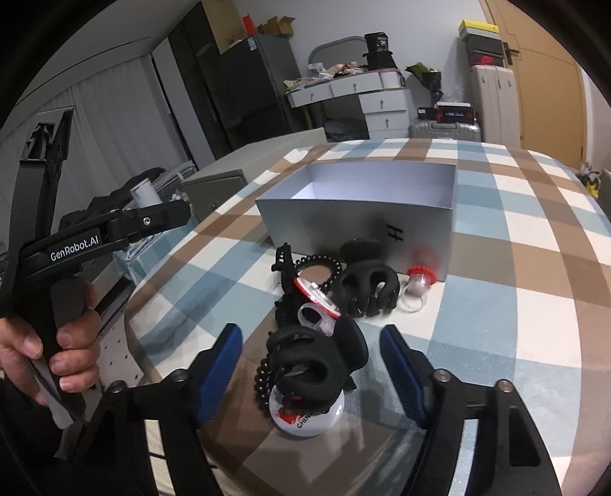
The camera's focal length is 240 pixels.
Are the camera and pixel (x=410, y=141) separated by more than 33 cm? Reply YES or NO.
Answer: YES.
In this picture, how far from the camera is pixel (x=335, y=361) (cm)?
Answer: 10.7 cm.
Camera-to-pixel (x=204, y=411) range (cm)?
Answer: 6.4 cm.
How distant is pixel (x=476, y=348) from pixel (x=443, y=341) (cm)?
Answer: 2.4 cm.
